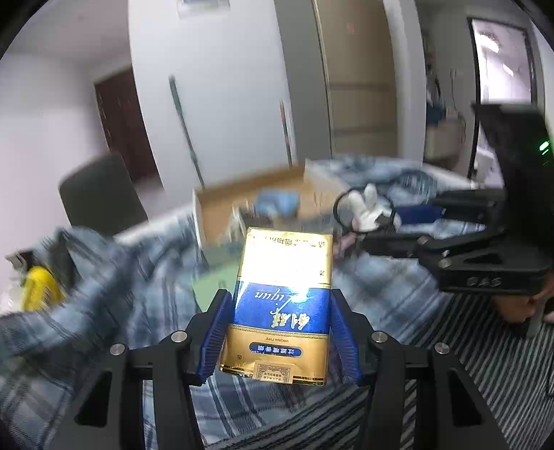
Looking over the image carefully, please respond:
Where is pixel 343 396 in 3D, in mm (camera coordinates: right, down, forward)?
(53, 136, 131)

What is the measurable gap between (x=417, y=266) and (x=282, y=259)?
0.218m

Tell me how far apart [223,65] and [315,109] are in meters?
0.640

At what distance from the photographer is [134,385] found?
51 millimetres

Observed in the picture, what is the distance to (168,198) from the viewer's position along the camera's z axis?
4.453ft

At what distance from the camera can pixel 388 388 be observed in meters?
0.046

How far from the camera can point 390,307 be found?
0.202 m

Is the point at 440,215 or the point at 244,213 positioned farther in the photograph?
the point at 244,213

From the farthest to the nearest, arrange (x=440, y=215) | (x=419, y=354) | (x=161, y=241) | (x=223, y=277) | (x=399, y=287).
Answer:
1. (x=161, y=241)
2. (x=223, y=277)
3. (x=399, y=287)
4. (x=440, y=215)
5. (x=419, y=354)

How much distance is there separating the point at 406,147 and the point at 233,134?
48.92 inches

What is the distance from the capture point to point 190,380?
0.195 feet

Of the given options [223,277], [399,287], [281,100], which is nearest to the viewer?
[399,287]

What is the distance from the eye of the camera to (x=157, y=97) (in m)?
1.026

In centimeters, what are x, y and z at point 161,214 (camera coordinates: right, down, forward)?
(-132.6, -13.3, 229.4)

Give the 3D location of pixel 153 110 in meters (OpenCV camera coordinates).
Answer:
(-0.744, -0.703, 1.056)

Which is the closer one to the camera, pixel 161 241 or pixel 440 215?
pixel 440 215

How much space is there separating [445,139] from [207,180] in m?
2.086

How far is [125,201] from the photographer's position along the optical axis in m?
0.875

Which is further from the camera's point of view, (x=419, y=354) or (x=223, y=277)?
(x=223, y=277)

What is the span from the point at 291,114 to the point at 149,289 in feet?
4.807

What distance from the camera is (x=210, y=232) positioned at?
1.177ft

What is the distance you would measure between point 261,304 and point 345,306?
0.143ft

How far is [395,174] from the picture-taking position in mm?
403
